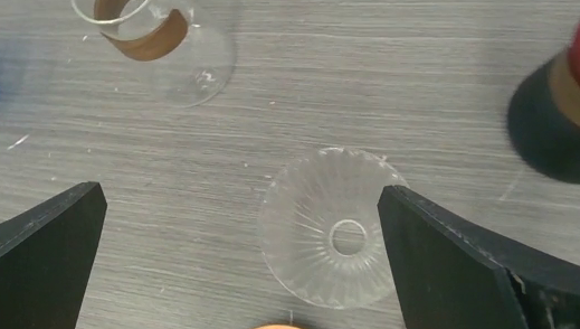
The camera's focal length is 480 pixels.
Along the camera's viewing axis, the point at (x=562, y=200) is 34.8 cm out.
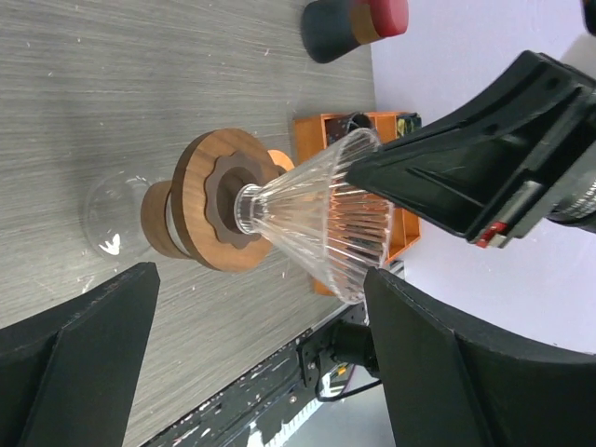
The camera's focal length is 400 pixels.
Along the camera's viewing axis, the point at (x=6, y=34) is 28.1 cm out.
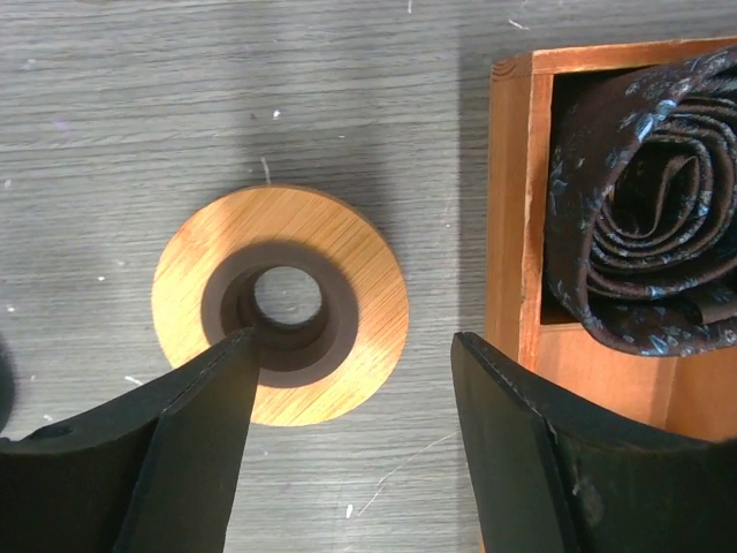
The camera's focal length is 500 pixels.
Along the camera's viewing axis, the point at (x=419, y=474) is 24.5 cm out.
